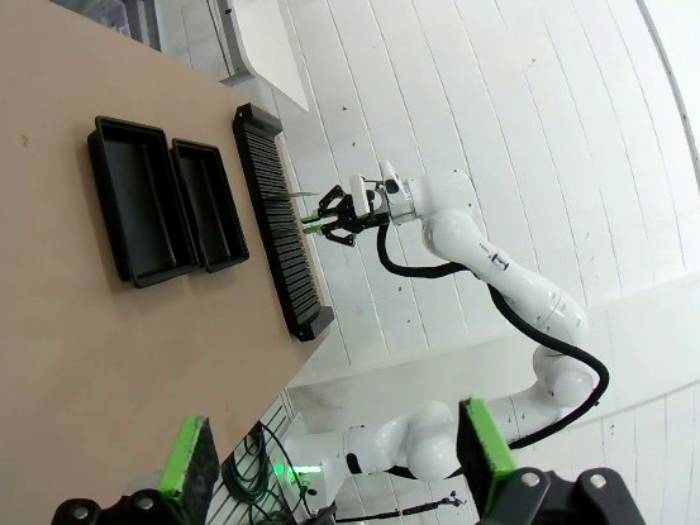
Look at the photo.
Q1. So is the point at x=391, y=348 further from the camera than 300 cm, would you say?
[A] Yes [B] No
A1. B

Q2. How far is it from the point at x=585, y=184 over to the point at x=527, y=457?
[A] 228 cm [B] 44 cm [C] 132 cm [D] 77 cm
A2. C

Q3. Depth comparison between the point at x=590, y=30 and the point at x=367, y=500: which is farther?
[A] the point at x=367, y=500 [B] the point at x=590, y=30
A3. A

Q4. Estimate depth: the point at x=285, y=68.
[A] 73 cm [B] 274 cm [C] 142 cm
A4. C

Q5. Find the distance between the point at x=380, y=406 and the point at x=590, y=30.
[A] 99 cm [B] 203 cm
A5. B

